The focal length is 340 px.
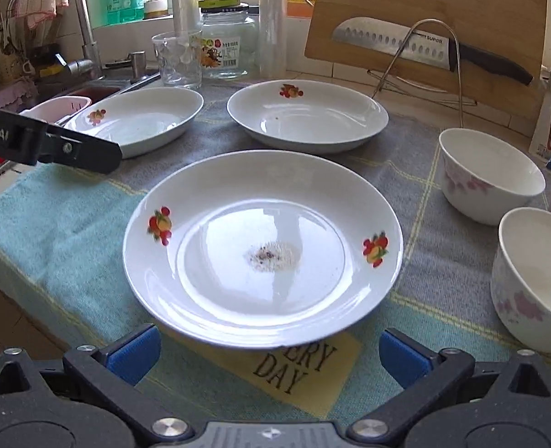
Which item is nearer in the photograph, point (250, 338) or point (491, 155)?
point (250, 338)

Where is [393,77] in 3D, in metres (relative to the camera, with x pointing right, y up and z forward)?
(0.197, 0.249, 0.511)

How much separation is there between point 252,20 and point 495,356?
59.3 centimetres

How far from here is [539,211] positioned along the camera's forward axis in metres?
0.201

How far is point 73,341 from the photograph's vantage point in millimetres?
202

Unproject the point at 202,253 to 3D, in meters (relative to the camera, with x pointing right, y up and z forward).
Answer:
(-0.049, -0.019, 0.222)

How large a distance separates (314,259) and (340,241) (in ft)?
0.081

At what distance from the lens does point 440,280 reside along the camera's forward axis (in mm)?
222

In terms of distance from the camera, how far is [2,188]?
324 millimetres

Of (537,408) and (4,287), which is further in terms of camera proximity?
(4,287)

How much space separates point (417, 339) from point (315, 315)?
0.221 ft

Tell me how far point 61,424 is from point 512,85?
0.550m

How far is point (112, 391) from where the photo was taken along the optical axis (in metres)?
0.062

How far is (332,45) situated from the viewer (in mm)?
464

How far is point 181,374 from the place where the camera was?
0.549 feet

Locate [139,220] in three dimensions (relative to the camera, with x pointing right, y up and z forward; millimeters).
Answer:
(-91, 3, 216)

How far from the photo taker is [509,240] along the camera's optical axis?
199mm

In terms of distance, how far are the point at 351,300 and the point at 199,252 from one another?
104mm

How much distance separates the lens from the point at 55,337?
22.0 cm

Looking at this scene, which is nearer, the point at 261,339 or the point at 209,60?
the point at 261,339

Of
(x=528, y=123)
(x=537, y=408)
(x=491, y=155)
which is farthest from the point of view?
(x=528, y=123)

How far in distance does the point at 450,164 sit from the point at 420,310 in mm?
129

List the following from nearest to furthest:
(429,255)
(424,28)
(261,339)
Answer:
(261,339) → (429,255) → (424,28)
